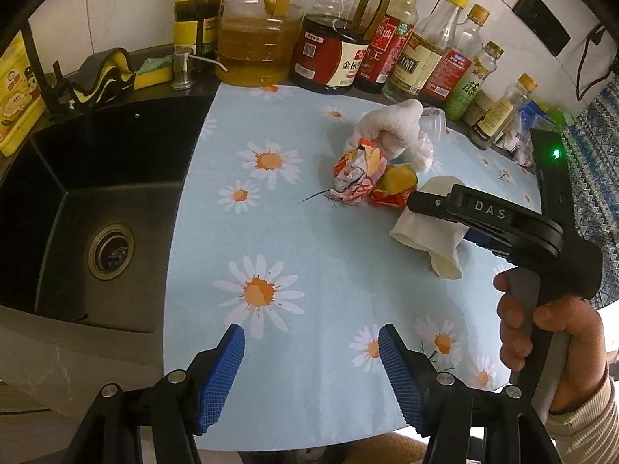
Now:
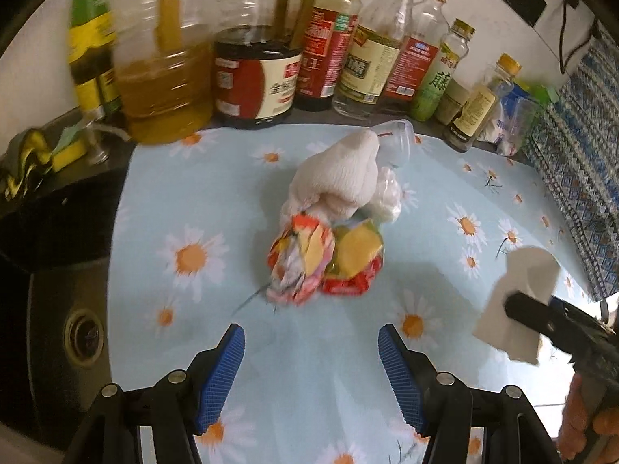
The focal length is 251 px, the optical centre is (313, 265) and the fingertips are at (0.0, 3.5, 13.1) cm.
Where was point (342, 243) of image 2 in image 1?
[388, 173]
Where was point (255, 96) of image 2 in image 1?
[330, 67]
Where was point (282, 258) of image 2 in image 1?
[350, 162]
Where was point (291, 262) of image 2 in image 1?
[357, 164]
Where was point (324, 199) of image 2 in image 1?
[381, 138]
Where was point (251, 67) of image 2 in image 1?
[332, 44]
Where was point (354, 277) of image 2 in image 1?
[396, 195]
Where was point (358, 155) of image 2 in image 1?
[409, 112]
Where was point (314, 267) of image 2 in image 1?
[372, 173]
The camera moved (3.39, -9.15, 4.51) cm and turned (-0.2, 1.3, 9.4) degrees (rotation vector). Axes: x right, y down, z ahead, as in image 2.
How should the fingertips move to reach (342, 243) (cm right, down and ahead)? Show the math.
Match in image 1: (388, 173)
Lens distortion: too large to triangulate
Estimated depth ≈ 19.9 cm
Right of the camera = (x − centre x) × depth / focal length = (342 − 313) × 19.9 / 251 = 2.3 cm
Down from the camera = (y − centre y) × depth / focal length = (243 − 265) × 19.9 / 251 = -1.7 cm
From the fingertips = (right, down, depth) − fingertips = (2.3, -1.7, 19.9) − (0.0, 3.5, 13.1) = (2.3, -5.2, 6.8) cm
Between the fingers? no
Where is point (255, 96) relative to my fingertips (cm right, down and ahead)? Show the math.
Match in image 1: (330, 67)
Lens distortion: too large to triangulate
Estimated depth ≈ 21.7 cm
Right of the camera ≈ -6.1 cm
Down from the camera ≈ -18.0 cm
From the fingertips = (right, down, depth) − fingertips = (-6.1, -18.0, 21.7) − (0.0, 3.5, 13.1) = (-6.1, -21.5, 8.6) cm
Between the fingers? no
